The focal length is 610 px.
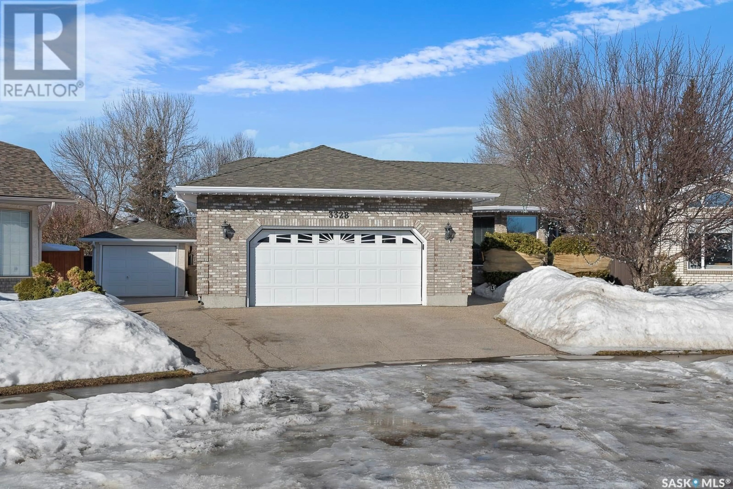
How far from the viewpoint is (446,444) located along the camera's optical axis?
19.7ft

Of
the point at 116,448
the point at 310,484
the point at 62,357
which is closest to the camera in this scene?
the point at 310,484

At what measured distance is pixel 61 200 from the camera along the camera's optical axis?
56.9 feet

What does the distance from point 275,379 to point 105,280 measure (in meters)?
16.0

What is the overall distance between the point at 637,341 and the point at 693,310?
1663 millimetres

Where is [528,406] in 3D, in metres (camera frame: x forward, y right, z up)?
(7.44, 1.97, -1.98)

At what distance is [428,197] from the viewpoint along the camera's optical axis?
17.0 metres

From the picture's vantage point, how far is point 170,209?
37188 mm

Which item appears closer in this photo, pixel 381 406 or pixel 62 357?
pixel 381 406

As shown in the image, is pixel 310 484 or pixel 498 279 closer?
pixel 310 484

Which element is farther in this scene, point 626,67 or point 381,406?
point 626,67

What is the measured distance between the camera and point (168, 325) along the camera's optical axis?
13547 mm

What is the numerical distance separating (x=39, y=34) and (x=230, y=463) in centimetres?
1803

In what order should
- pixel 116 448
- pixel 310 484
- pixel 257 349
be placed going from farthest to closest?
pixel 257 349 → pixel 116 448 → pixel 310 484

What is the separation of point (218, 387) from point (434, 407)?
3005mm

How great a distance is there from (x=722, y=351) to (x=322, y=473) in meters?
9.64

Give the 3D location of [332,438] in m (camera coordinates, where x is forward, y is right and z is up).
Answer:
(6.24, -0.35, -1.98)

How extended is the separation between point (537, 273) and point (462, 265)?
2.21m

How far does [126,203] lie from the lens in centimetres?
3769

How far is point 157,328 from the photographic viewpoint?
11.1m

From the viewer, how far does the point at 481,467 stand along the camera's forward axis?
5383mm

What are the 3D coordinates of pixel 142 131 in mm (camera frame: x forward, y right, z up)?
(37594, -13775, 6961)

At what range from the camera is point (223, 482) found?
198 inches
